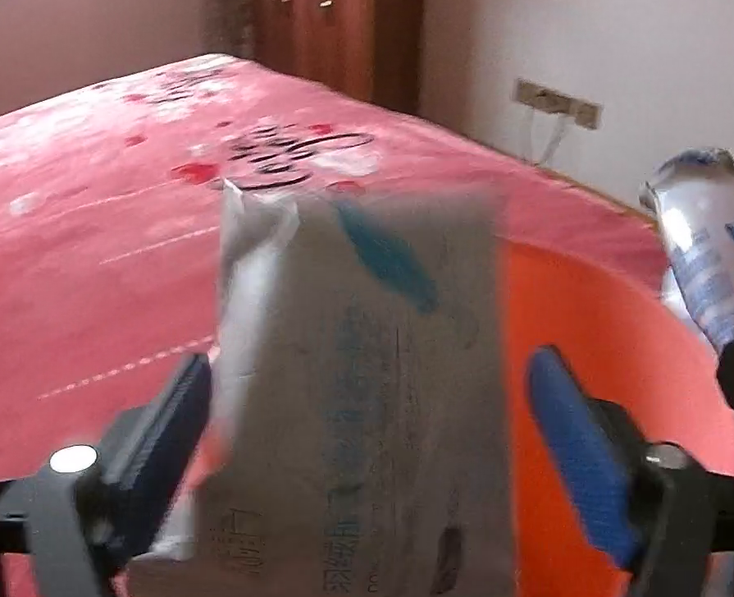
In this image, the depth of point (191, 94) is roughly 114.2 centimeters.
The range from the camera to point (392, 274) is 11.8 centimeters.
The vector from point (109, 379) to point (191, 94) has a length of 91.7 centimeters.
